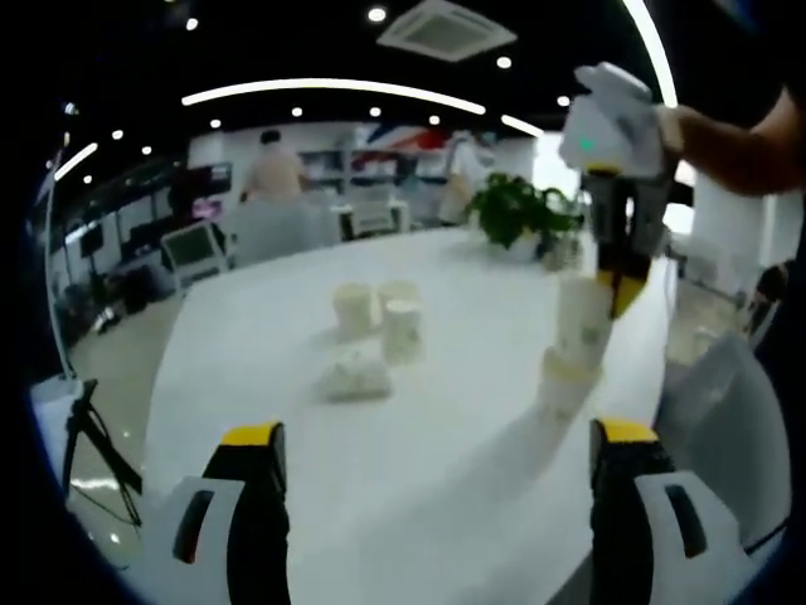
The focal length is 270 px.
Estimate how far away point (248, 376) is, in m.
0.341
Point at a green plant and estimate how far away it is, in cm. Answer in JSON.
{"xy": [513, 208], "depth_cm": 72.9}
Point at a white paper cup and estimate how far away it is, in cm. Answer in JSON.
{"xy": [350, 296], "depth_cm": 41.0}
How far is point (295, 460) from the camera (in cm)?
23.0
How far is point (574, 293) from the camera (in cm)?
21.4
